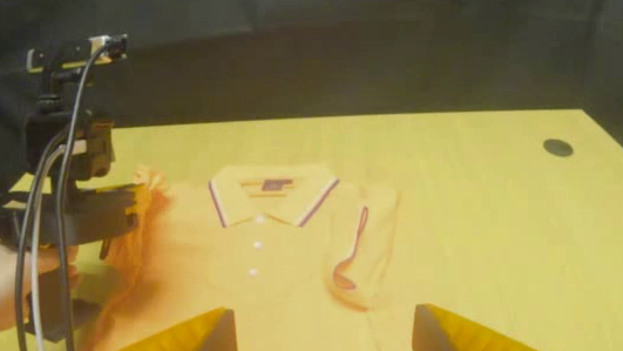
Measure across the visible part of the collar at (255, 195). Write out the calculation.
Real size ≈ 15.5 cm
Opposite edges: (211, 196), (326, 195)
Size in pixels = sqrt((326 - 211)^2 + (196 - 195)^2) = 115 px
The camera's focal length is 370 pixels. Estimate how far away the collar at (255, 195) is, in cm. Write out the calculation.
Depth = focal length * real size / size in pixels = 370 * 15.5 / 115 = 49.9 cm
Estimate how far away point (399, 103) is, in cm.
67.1
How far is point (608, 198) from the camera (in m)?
0.410
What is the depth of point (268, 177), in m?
0.513
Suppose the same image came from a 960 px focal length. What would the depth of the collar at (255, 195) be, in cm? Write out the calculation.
Depth = focal length * real size / size in pixels = 960 * 15.5 / 115 = 129.4 cm
